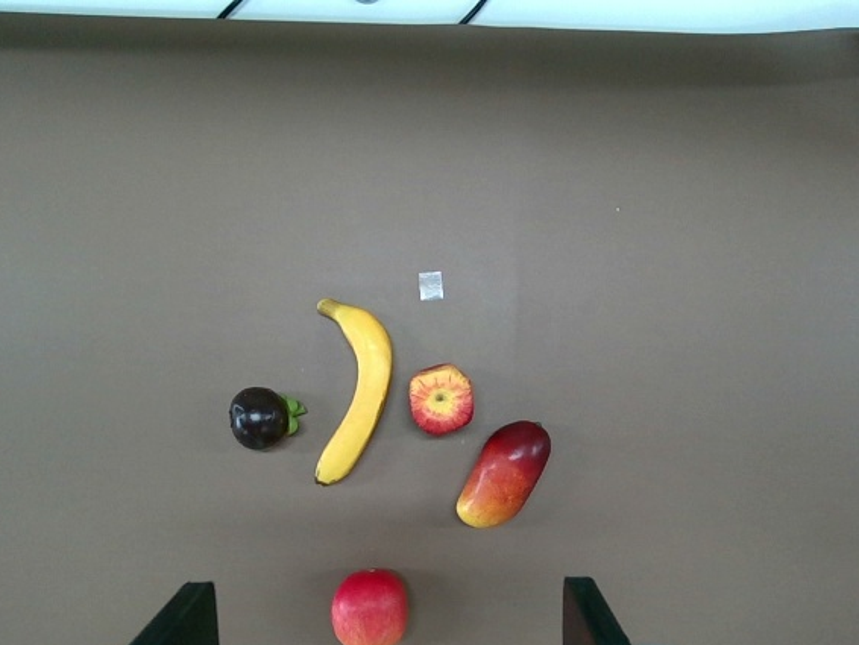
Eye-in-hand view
Q: If we want the gripper farther from the banana, do we nudge it right or left?
A: Right.
Q: Could you check whether the apple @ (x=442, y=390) is right or left of the gripper in this image?
A: Right.
